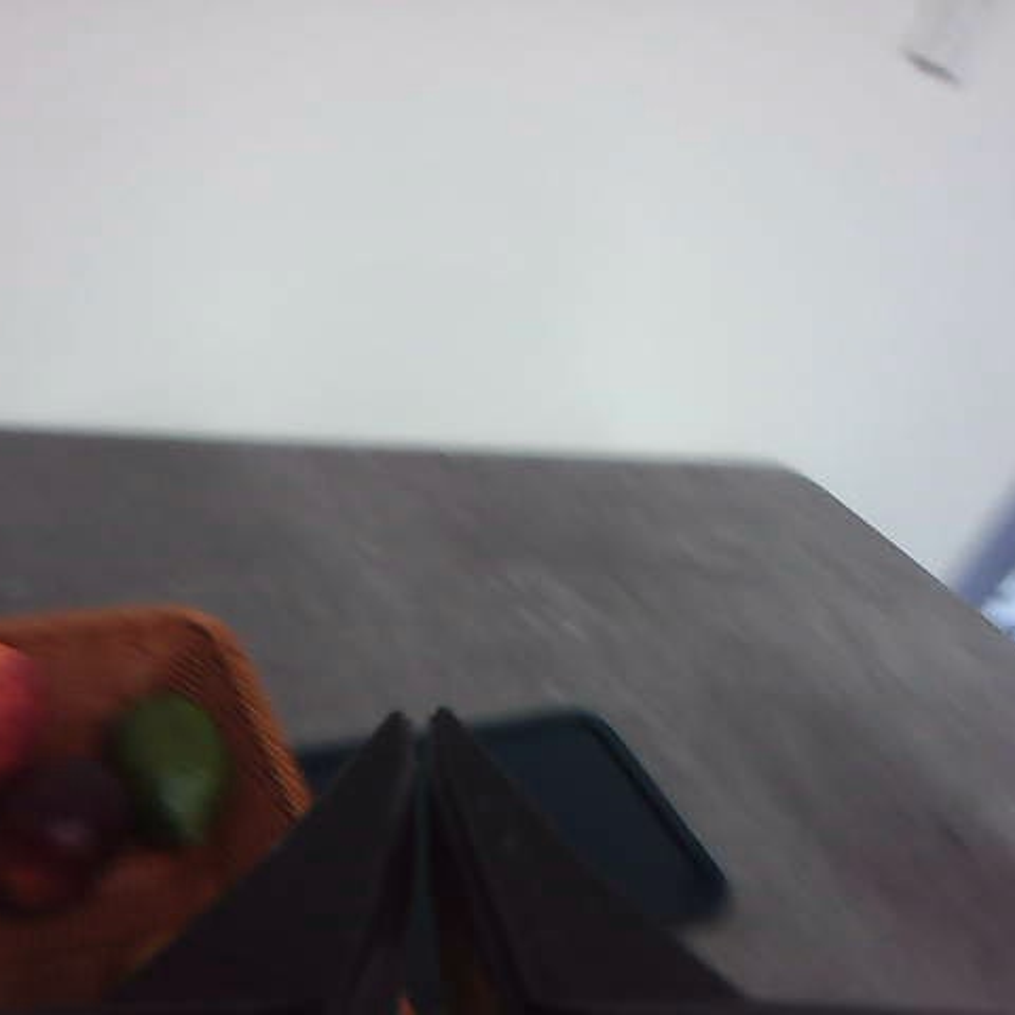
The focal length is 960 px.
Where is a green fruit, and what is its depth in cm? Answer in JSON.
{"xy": [168, 751], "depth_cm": 45.4}
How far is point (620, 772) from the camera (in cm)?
63.9
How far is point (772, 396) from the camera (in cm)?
114.3
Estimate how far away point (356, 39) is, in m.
0.689
